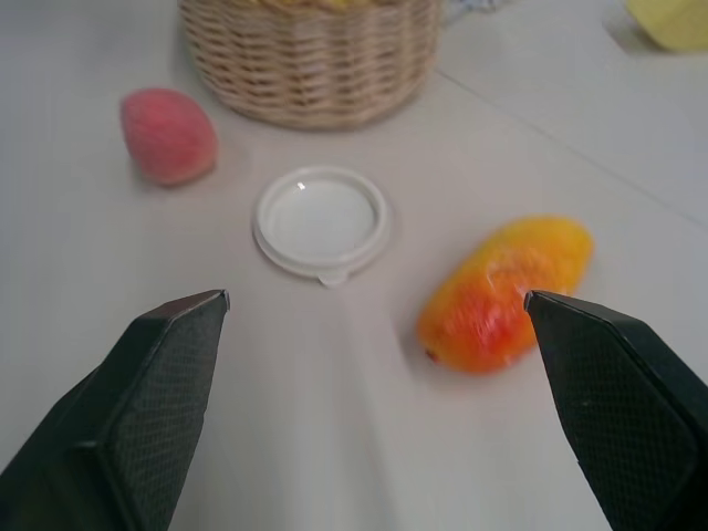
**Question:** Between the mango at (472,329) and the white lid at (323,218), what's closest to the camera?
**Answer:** The mango.

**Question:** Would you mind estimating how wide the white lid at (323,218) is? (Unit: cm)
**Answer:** 8 cm, roughly.

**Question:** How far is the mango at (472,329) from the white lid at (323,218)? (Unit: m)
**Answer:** roughly 0.12 m

